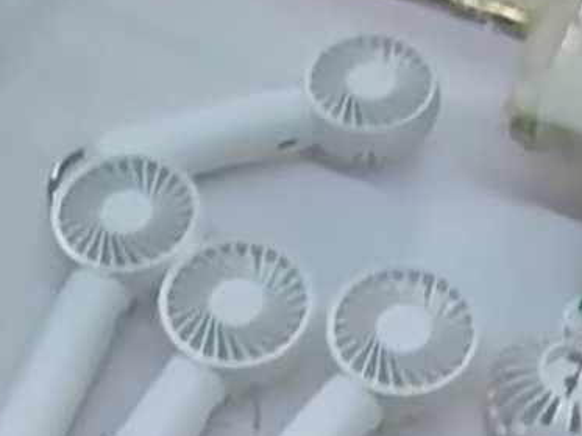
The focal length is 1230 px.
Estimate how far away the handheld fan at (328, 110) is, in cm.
51.9
